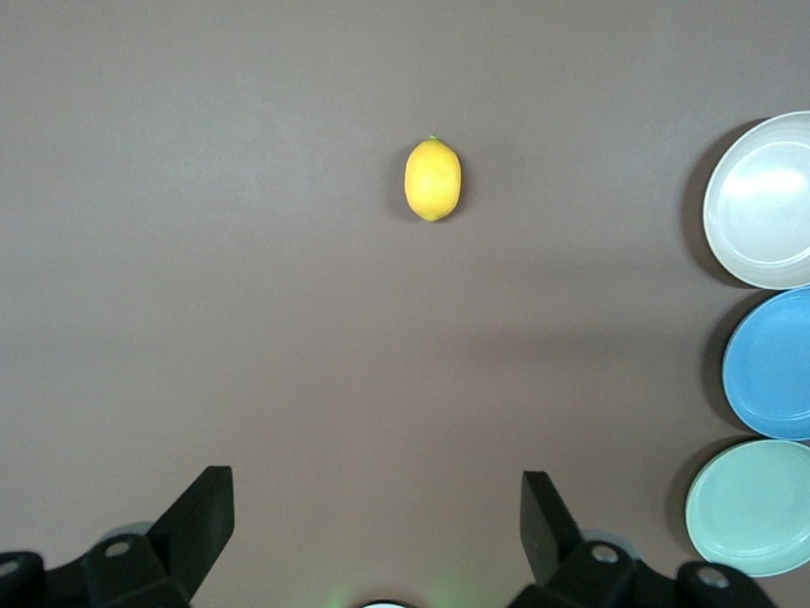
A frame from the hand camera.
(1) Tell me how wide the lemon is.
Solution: Approximately 0.059 metres.
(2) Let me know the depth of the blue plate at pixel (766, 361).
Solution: Approximately 0.607 metres.
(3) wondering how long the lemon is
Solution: Approximately 0.093 metres.
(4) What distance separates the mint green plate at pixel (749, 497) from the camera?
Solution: Approximately 0.646 metres.
